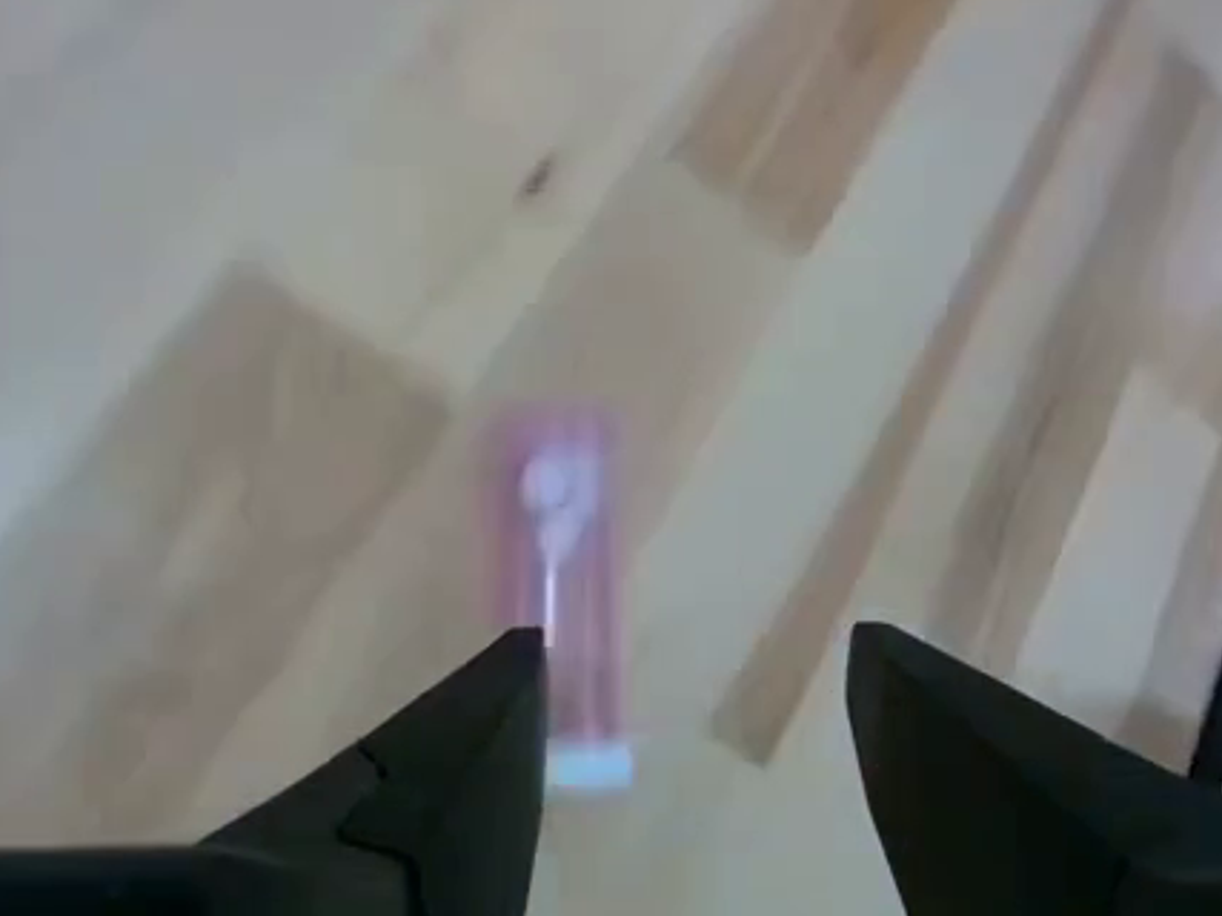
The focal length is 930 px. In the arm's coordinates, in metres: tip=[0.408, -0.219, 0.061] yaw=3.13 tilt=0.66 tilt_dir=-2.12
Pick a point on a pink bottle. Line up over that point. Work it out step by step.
Pink bottle: pixel (565, 591)
Where the gripper would land: (535, 680)
Offset right in the image ≈ 0.006 m
Offset up in the image ≈ 0.016 m
Image right, in the arm's axes = (cos(yaw), sin(yaw)) = (cos(3.13), sin(3.13)) = (-1.000, 0.012)
Image up, in the arm's axes = (-sin(yaw), cos(yaw)) = (-0.012, -1.000)
Move = offset right × image right + offset up × image up = 0.006 × (-1.000, 0.012) + 0.016 × (-0.012, -1.000) = (-0.006, -0.016) m
Goal = tip + move = (0.408, -0.219) + (-0.006, -0.016) = (0.402, -0.235) m
Length of the move = √((-0.006)² + (-0.016)²) = 0.017 m
Lined up to begin with (within 0.02 m)? 0.017 < 0.02, so yes
